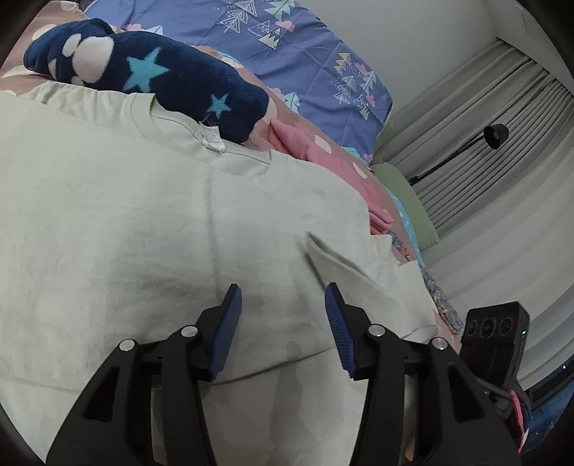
- At what distance from the camera does the point at (x=195, y=118) appear?
A: 377 mm
B: 196 mm
- B
- How far is the point at (x=452, y=309) from me, looking through this camera?
A: 226 mm
B: 438 mm
- B
- I need the actual distance from the point at (x=467, y=173) to the point at (x=195, y=118), not the on-screen one.
A: 1330 mm
B: 2372 mm
- A
- Tell me the distance from the viewpoint to the point at (x=261, y=63).
A: 273 mm
B: 419 mm
C: 643 mm
D: 177 mm
- C
- The point at (x=452, y=309) and the point at (x=194, y=327): distance?
A: 627 mm
B: 1258 mm
C: 888 mm
- A
- How far is the point at (x=111, y=289) to the point at (x=261, y=63)?
A: 869 mm
B: 499 mm
C: 287 mm
- A
- What's the distance to the point at (x=111, y=289) from the camera position?
A: 248 mm
B: 74 mm
C: 135 mm
D: 40 mm
- B
